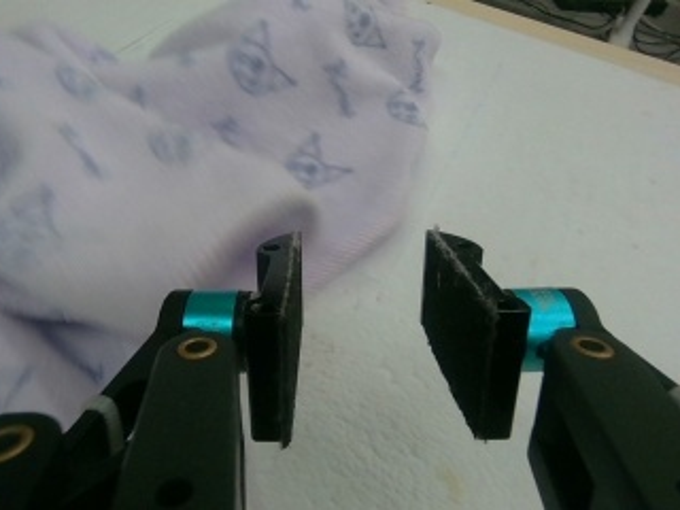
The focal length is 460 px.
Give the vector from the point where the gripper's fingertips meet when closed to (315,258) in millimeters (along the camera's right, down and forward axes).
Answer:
(-13, -5, 76)

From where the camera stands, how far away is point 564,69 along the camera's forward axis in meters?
0.314

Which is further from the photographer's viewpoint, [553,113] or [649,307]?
[553,113]

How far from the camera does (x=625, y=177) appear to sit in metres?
0.253

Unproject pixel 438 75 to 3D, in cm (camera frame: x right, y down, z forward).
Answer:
(6.2, -11.3, 29.3)

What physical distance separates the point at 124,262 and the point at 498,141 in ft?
0.675

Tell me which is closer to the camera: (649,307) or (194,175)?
(194,175)

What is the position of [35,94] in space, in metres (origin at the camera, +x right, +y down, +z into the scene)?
(-0.113, -0.059, 0.164)

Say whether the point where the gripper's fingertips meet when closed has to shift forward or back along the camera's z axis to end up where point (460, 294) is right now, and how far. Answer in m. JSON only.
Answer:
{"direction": "back", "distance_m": 0.025}

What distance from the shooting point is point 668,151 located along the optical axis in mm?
271

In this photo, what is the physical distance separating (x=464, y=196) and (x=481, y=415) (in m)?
0.163

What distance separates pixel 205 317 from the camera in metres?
0.076

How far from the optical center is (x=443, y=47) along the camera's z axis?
31.4 cm

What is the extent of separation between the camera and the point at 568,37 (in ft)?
1.252

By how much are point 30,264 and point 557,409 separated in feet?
0.462

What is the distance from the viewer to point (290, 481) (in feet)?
0.472

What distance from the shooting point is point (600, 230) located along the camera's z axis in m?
0.226

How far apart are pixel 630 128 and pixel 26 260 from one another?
0.313m

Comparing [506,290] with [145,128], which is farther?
[145,128]

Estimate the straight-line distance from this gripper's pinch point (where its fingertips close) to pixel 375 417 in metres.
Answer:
0.068

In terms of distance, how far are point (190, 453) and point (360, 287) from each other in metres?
0.142

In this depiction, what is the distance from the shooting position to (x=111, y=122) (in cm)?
16.3

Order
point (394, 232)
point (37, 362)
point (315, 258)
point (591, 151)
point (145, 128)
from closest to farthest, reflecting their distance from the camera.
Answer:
point (37, 362) → point (145, 128) → point (315, 258) → point (394, 232) → point (591, 151)

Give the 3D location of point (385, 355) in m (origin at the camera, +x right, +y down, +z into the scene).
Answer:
(0.017, 0.038, 0.173)

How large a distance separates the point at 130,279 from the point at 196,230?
2.5 centimetres

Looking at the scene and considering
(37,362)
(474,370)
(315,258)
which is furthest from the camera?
(315,258)

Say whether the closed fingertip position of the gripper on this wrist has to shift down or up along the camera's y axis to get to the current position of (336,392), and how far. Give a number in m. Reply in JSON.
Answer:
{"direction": "down", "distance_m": 0.042}
